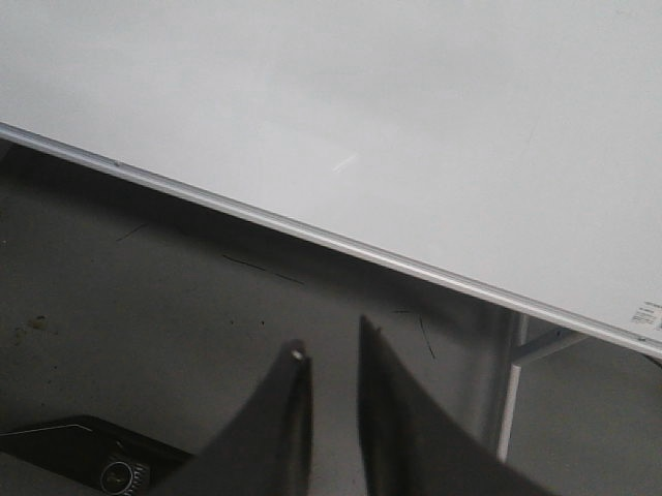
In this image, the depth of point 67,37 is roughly 43.8cm.
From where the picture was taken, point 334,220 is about 47.3cm away.
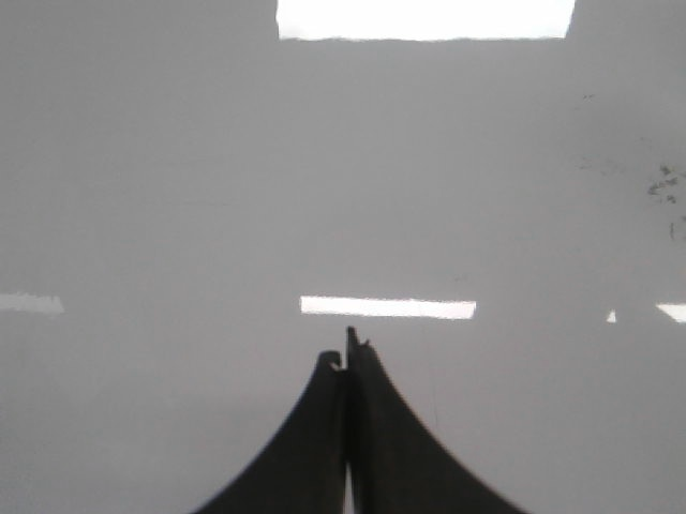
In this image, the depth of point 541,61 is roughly 41.5cm.
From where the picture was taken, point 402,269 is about 38.3cm away.
